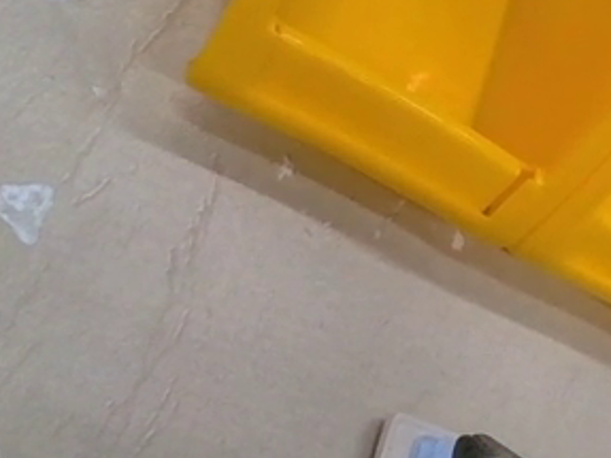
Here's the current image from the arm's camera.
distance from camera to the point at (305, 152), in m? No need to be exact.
0.30 m
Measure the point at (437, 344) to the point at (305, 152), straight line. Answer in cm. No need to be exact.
8 cm
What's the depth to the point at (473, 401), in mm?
320 mm
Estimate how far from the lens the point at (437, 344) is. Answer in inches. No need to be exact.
12 in
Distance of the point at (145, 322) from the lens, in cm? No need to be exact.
27 cm
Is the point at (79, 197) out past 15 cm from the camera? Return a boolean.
true
